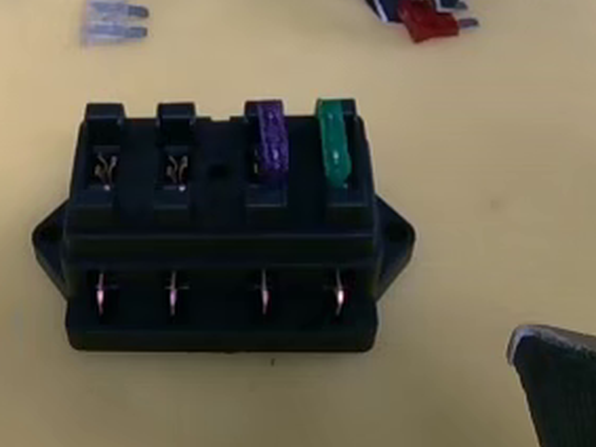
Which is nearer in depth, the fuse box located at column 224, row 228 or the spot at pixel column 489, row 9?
The fuse box located at column 224, row 228
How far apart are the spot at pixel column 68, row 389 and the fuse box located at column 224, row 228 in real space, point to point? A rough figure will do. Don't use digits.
Four centimetres
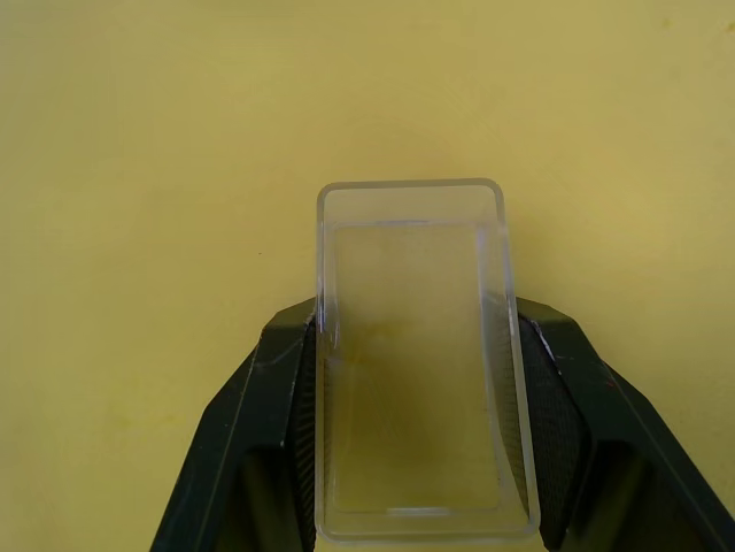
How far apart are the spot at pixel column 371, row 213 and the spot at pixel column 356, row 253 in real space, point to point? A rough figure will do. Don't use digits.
One centimetre
